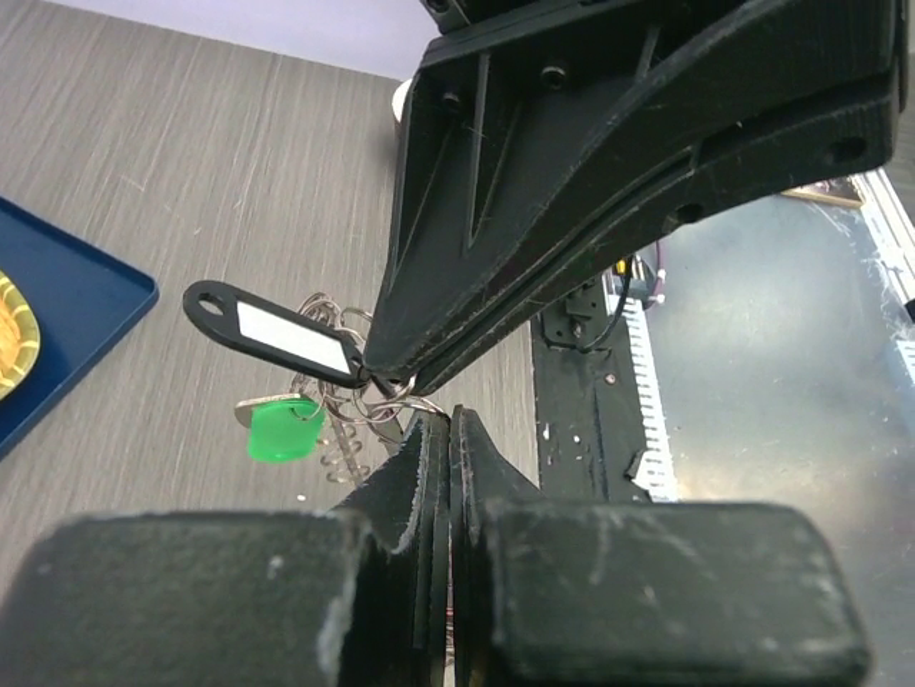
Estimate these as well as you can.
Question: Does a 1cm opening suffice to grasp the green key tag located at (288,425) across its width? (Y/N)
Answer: N

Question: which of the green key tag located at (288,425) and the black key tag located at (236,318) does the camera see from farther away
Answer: The green key tag is farther.

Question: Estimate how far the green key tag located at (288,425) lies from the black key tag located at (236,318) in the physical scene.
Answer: Roughly 5.6cm in a straight line.

